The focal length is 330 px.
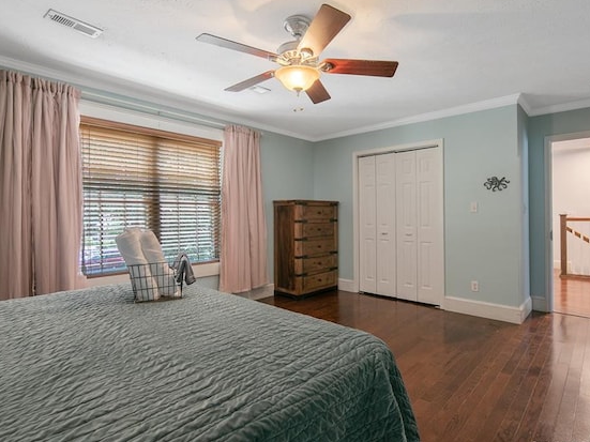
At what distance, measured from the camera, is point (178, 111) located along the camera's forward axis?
143 inches

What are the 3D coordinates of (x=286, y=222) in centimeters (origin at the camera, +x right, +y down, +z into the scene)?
(-11, 1, 445)

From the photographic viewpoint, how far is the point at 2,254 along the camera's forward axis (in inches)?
99.4

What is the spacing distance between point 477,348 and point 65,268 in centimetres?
351

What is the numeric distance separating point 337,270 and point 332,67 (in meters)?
3.46

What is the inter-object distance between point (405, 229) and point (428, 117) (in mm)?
1427

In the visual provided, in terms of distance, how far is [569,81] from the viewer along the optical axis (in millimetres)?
2949

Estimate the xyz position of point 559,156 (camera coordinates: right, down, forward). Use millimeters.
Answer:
(5246, -1274, 6328)

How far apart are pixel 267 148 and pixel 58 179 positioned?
8.09 ft

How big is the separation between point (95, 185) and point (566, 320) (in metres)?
4.94

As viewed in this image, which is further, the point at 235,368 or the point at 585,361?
the point at 585,361

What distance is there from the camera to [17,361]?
3.36 ft

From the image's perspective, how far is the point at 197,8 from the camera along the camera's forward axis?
76.6 inches

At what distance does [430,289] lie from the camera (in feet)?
13.2

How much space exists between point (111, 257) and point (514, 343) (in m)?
3.77

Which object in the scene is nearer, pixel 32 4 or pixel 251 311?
pixel 251 311

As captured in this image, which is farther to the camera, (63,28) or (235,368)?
(63,28)

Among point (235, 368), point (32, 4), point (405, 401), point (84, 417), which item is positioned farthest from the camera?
point (32, 4)

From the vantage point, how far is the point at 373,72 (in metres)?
2.02

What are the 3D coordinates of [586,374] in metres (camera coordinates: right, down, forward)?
(2.07, 1.09, 2.27)

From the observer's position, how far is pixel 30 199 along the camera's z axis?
8.68 ft

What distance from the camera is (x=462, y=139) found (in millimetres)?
3723

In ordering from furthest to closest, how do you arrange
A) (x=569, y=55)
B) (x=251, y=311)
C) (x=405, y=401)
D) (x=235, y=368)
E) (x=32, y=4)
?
(x=569, y=55)
(x=32, y=4)
(x=251, y=311)
(x=405, y=401)
(x=235, y=368)
